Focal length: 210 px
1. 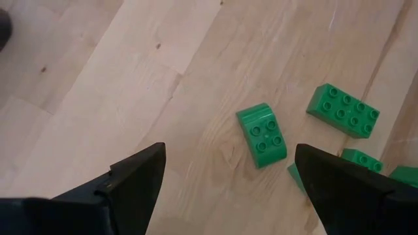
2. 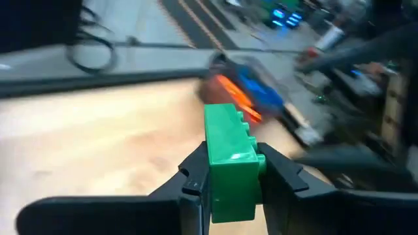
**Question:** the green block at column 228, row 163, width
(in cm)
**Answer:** 2.0

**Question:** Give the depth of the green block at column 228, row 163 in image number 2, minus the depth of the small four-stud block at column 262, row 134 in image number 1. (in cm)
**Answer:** -12.5

